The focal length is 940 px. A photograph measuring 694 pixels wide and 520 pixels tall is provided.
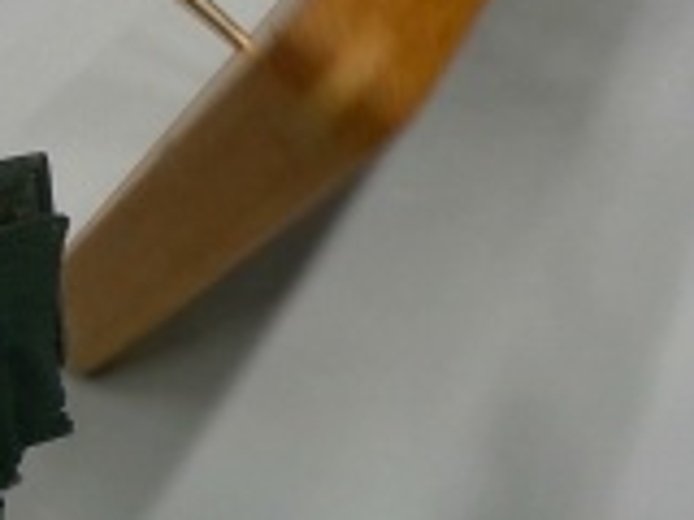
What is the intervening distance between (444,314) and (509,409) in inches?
1.09

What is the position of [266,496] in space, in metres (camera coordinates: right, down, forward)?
(-0.016, 0.046, 0.191)

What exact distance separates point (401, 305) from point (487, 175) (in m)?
0.049

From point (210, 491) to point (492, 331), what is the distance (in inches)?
2.82

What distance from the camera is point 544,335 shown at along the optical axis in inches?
8.52

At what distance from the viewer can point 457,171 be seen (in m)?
0.248

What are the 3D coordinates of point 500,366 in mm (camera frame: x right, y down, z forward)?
(34, 23, 211)

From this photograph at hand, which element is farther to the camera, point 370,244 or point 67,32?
point 67,32

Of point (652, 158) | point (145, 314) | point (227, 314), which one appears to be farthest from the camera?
point (652, 158)

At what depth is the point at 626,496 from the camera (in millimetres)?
192

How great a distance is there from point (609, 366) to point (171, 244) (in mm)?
108

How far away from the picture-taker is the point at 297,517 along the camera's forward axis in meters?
0.188

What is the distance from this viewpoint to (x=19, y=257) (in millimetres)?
84

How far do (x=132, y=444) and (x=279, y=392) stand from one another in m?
0.032

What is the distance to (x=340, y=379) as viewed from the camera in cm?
20.8

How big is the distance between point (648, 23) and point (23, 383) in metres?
0.254

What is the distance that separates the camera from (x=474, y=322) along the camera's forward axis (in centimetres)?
21.8

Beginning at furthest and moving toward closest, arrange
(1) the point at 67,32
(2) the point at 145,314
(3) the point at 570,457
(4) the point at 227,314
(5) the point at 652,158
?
(1) the point at 67,32 → (5) the point at 652,158 → (4) the point at 227,314 → (3) the point at 570,457 → (2) the point at 145,314

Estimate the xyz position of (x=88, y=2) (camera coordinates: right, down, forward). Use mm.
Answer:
(-80, -80, 289)

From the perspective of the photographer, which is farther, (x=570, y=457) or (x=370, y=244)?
(x=370, y=244)

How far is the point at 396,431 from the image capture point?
201 millimetres

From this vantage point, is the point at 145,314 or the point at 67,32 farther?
the point at 67,32

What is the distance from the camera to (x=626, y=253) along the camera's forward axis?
232mm
